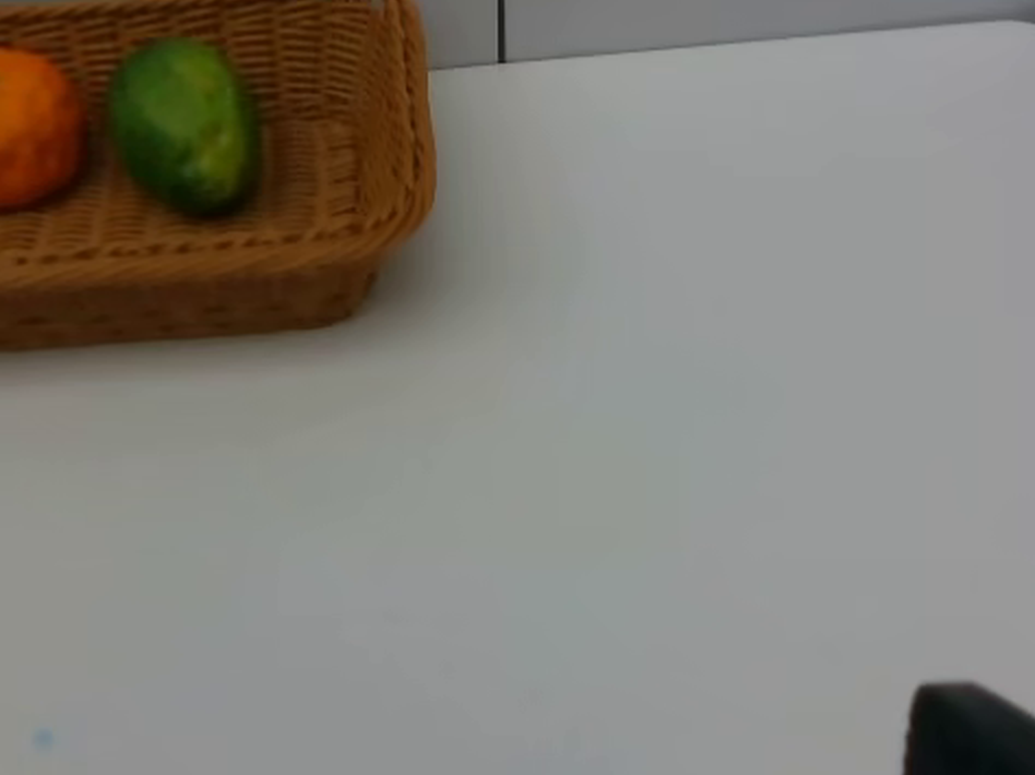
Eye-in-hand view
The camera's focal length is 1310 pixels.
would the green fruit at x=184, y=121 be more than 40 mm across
Yep
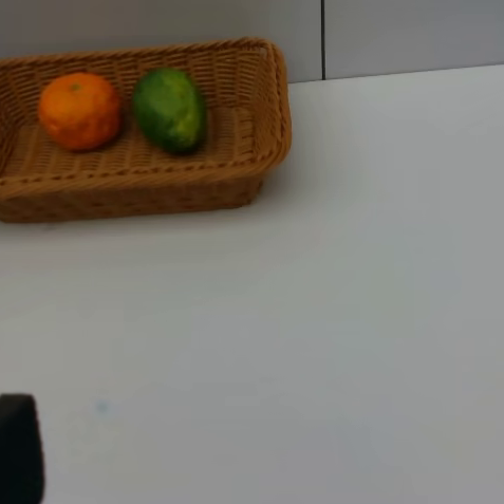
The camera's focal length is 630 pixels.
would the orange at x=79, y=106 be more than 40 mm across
Yep
